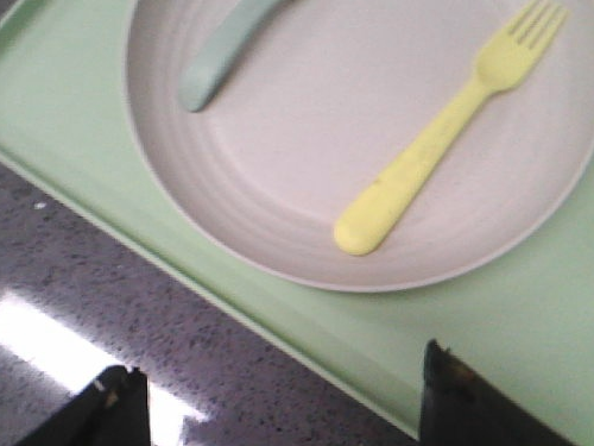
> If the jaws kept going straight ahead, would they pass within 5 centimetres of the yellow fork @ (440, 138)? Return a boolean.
false
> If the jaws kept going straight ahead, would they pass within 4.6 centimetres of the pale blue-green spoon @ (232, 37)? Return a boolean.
false
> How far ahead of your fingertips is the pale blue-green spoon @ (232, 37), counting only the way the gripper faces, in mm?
The pale blue-green spoon @ (232, 37) is 209 millimetres ahead.
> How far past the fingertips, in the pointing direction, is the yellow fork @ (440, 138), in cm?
About 18.8 centimetres along the axis.
